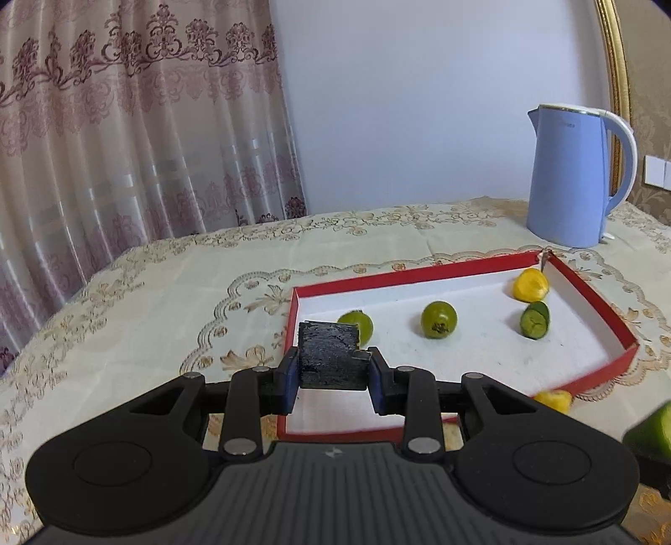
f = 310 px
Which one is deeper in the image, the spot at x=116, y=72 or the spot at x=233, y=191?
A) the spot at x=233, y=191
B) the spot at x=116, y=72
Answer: A)
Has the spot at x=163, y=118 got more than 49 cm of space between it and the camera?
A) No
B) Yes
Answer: B)
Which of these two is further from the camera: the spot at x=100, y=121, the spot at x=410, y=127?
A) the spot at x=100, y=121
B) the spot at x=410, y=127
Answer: B)
